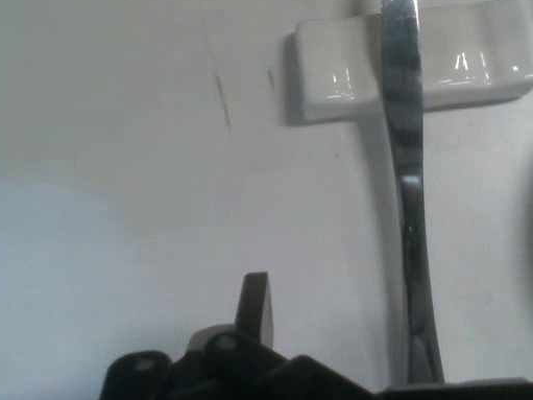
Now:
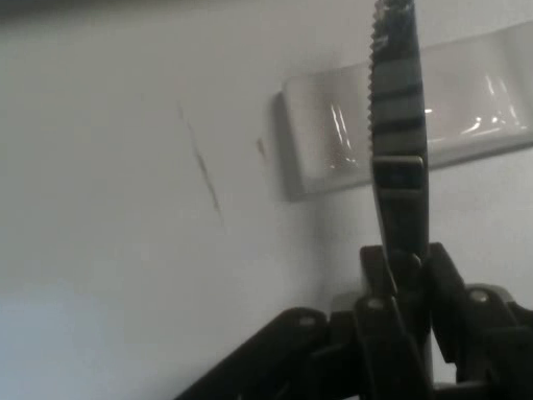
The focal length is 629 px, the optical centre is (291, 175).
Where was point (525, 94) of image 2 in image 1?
[494, 57]
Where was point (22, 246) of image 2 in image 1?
[62, 137]
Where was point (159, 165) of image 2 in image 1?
[184, 83]
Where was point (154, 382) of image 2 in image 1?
[163, 260]
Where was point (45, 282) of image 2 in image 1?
[79, 169]
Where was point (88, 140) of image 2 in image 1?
[125, 55]
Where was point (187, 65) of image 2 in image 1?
[216, 2]
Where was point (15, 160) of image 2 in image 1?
[61, 64]
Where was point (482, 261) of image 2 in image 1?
[443, 192]
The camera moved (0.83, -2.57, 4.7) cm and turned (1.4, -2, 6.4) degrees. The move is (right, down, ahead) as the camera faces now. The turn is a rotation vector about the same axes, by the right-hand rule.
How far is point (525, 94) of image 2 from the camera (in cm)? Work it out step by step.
In image 1: (494, 57)
Lens distortion: small
Corrected for the turn = (494, 57) rotated by (-1.4, 2, -6.4) degrees = (504, 48)
Parallax in y = 48 - 94 = -46 px
Pixels from centre = 48 - 175 = -127 px
Depth = (focal length * move down - pixels from centre * move ahead) / parallax = (629 * (-2.57) - (-127) * 4.7) / (-46) = (-1616.53 - (-596.9)) / (-46) = -1019.63 / (-46) = 22.2 cm
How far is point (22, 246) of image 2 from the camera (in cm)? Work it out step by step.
In image 1: (62, 137)
Lens distortion: small
Corrected for the turn = (62, 137) rotated by (-1.4, 2, -6.4) degrees = (85, 177)
Parallax in y = 177 - 246 = -69 px
Pixels from centre = 177 - 175 = 2 px
Depth = (focal length * move down - pixels from centre * move ahead) / parallax = (629 * (-2.57) - 2 * 4.7) / (-69) = (-1616.53 - 9.4) / (-69) = -1625.93 / (-69) = 23.6 cm
